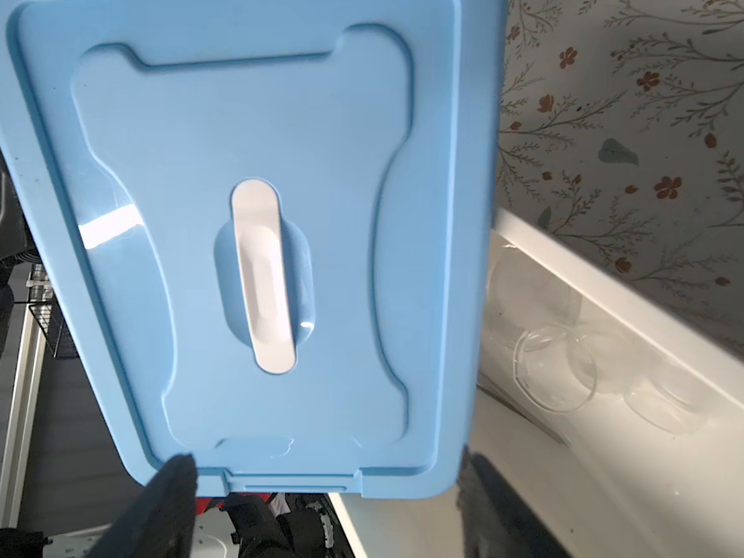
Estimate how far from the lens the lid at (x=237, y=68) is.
Roughly 13.6 cm.

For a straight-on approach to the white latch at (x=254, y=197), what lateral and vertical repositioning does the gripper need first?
2.5 cm to the left / 2.9 cm up.

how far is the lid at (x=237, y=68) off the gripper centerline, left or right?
2.7 cm to the left.

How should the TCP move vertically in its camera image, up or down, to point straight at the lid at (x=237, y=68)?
Up.

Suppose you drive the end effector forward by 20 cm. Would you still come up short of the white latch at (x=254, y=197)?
No.

